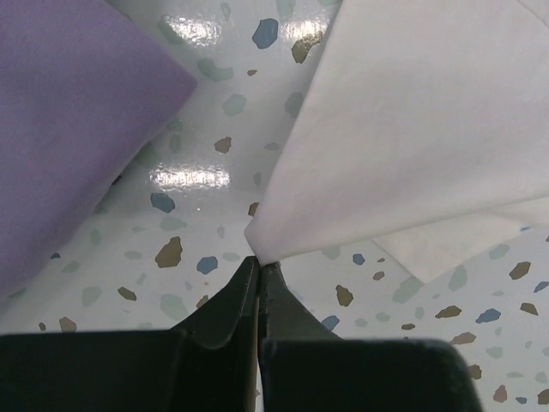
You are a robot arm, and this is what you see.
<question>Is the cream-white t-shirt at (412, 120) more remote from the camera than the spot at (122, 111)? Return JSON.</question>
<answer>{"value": true}</answer>
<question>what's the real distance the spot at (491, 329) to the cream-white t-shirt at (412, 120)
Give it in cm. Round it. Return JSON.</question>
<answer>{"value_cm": 18}</answer>
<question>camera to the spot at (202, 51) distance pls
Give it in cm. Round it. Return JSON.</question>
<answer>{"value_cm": 18}</answer>
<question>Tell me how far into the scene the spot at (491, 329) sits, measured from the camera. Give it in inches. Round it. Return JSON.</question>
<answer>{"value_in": 10}</answer>
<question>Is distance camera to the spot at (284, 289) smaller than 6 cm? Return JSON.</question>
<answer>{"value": false}</answer>
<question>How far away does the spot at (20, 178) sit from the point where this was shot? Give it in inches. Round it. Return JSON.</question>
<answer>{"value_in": 5}</answer>
